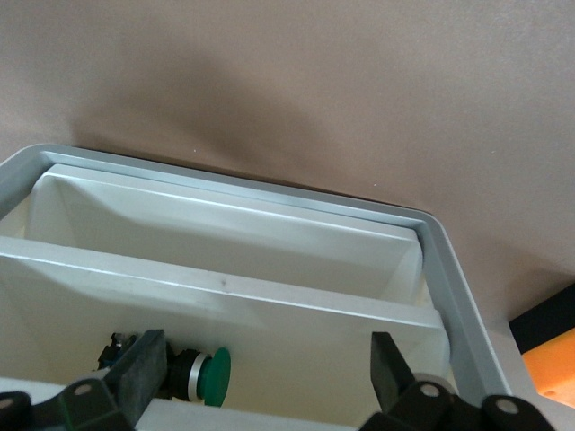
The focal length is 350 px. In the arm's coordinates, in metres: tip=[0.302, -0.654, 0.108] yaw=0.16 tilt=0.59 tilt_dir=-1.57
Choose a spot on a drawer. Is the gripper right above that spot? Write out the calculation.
Drawer: at (234, 287)
Spot straight below the gripper: (268, 350)
Error right in the picture ≈ -0.021 m
Error up in the picture ≈ 0.012 m
Picture right, in the arm's axes = (cos(yaw), sin(yaw)) = (cos(0.16), sin(0.16)) = (0.987, 0.159)
Picture up, in the arm's axes = (-sin(yaw), cos(yaw)) = (-0.159, 0.987)
Move = error right × picture right + error up × picture up = -0.021 × (0.987, 0.159) + 0.012 × (-0.159, 0.987) = (-0.023, 0.009) m
Target = tip + move = (0.302, -0.654) + (-0.023, 0.009) = (0.279, -0.645) m
Length of the move = √((-0.023)² + 0.009²) = 0.025 m
Lined up (within 0.02 m)? 0.025 ≥ 0.02, so no
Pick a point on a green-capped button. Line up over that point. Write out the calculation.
Green-capped button: at (206, 376)
Spot straight below the gripper: (268, 350)
Error right in the picture ≈ -0.043 m
Error up in the picture ≈ -0.051 m
Picture right, in the arm's axes = (cos(yaw), sin(yaw)) = (cos(0.16), sin(0.16)) = (0.987, 0.159)
Picture up, in the arm's axes = (-sin(yaw), cos(yaw)) = (-0.159, 0.987)
Move = error right × picture right + error up × picture up = -0.043 × (0.987, 0.159) + (-0.051) × (-0.159, 0.987) = (-0.034, -0.057) m
Target = tip + move = (0.302, -0.654) + (-0.034, -0.057) = (0.268, -0.711) m
Length of the move = √((-0.034)² + (-0.057)²) = 0.066 m
Lined up to begin with (within 0.02 m)? 0.066 ≥ 0.02, so no
